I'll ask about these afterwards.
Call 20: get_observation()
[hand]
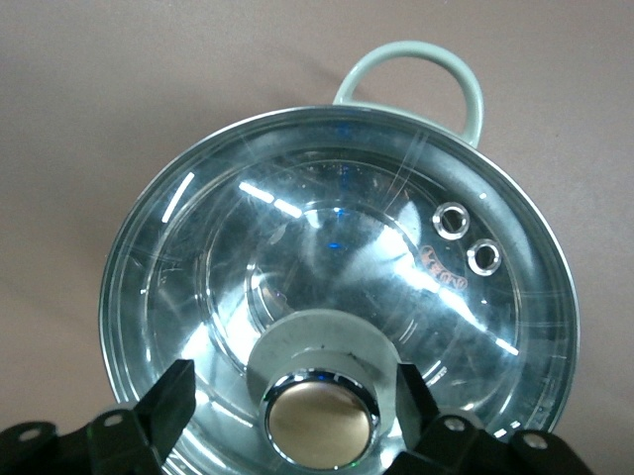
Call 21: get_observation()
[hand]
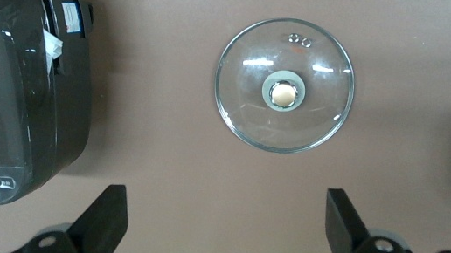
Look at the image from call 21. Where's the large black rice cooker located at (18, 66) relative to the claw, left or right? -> left
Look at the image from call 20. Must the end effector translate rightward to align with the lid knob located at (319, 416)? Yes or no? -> yes
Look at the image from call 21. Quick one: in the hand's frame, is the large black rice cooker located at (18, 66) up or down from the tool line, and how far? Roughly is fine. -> up: 0.05 m
